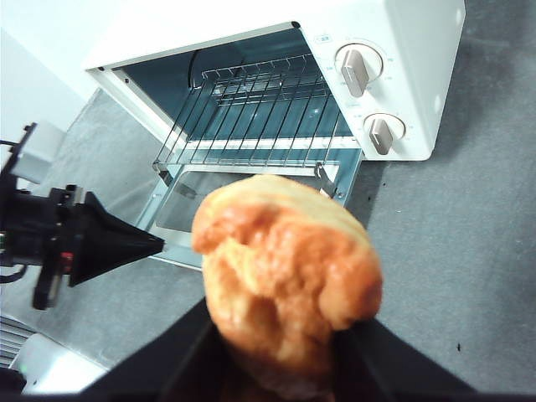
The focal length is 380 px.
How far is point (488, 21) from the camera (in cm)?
45.2
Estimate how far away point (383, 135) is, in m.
0.331
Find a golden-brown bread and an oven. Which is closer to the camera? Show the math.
Golden-brown bread: pixel (285, 267), depth ≈ 7.9 cm
Oven: pixel (401, 33), depth ≈ 26.5 cm
Depths: 7.9 < 26.5
Closer to the camera: golden-brown bread
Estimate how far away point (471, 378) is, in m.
0.281
